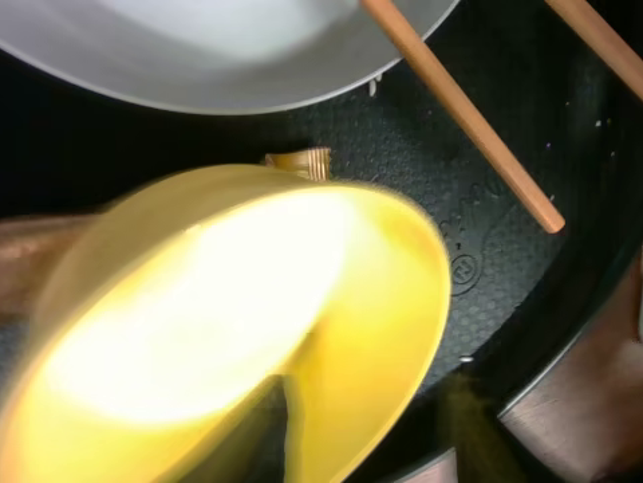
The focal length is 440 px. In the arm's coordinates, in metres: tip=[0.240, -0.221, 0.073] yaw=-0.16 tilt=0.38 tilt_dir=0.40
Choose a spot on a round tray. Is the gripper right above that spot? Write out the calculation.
Round tray: at (55, 148)
Where the gripper would land: (310, 288)
Gap right in the picture ~ -0.075 m
Gap up in the picture ~ 0.051 m
Picture right, in the arm's axes = (cos(yaw), sin(yaw)) = (cos(-0.16), sin(-0.16)) = (0.987, -0.159)
Picture up, in the arm's axes = (-sin(yaw), cos(yaw)) = (0.159, 0.987)
Move = gap right * picture right + gap up * picture up = -0.075 * (0.987, -0.159) + 0.051 * (0.159, 0.987) = (-0.066, 0.062) m
Goal = tip + move = (0.240, -0.221) + (-0.066, 0.062) = (0.174, -0.159) m
Distance to move = sqrt((-0.066)**2 + 0.062**2) = 0.091 m
Lined up (within 0.02 m)? 0.091 >= 0.02, so no
